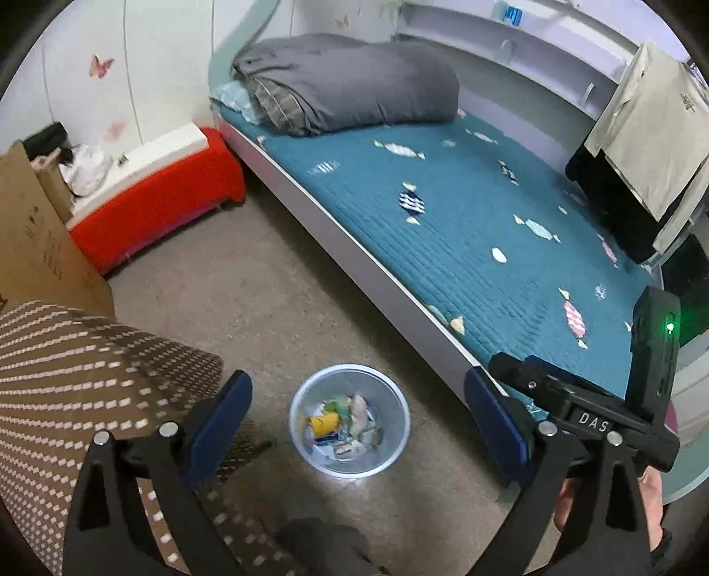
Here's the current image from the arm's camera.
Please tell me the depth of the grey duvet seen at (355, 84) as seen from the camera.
About 27.5in.

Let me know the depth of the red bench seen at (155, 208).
The red bench seen at (155, 208) sits about 32.8in away.

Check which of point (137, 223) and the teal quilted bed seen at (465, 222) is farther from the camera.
Point (137, 223) sits farther back.

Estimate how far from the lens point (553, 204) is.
Maybe 31.2in.

